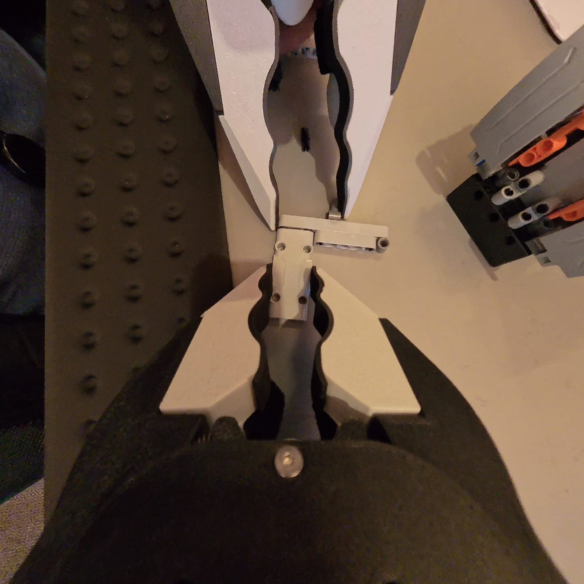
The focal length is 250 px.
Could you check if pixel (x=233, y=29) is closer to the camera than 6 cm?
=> Nope
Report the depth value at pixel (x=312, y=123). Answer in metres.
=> 0.177 m
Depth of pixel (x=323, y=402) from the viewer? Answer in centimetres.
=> 7.5 cm
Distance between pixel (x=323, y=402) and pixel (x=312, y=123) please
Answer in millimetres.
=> 185 mm
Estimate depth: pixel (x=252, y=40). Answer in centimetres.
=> 9.8 cm
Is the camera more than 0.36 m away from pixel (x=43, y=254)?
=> Nope
